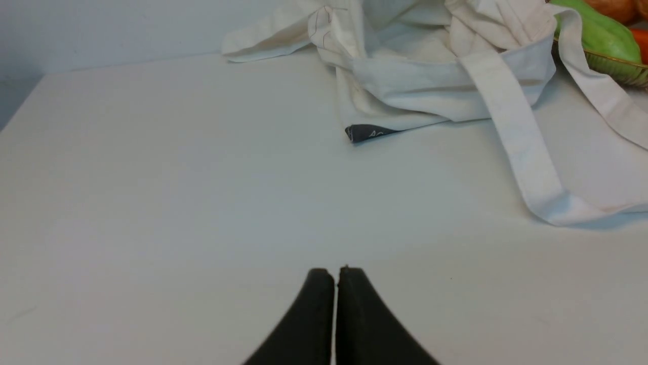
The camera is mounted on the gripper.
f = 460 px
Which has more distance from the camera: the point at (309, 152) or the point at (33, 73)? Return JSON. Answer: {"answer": "point at (33, 73)"}
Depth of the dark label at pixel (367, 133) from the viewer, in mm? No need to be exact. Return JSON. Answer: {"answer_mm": 385}
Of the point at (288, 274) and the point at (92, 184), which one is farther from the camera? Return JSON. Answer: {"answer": "point at (92, 184)"}
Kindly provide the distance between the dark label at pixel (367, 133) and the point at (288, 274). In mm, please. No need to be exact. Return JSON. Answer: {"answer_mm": 149}
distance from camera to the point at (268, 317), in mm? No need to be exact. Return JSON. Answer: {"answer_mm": 270}
